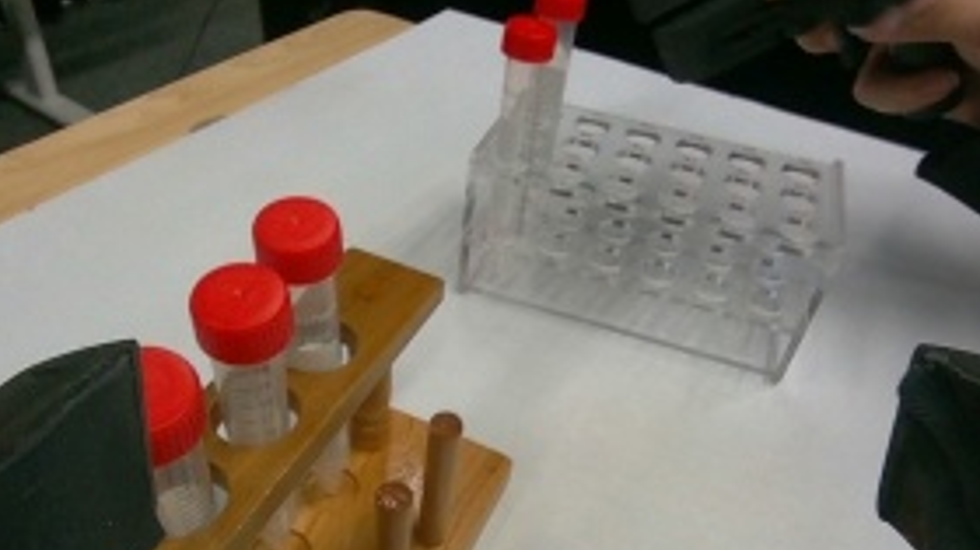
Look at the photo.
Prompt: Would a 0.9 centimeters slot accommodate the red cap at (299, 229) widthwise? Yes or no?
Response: No.

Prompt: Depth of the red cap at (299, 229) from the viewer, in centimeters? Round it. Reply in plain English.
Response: The range from the camera to the red cap at (299, 229) is 18 centimeters.

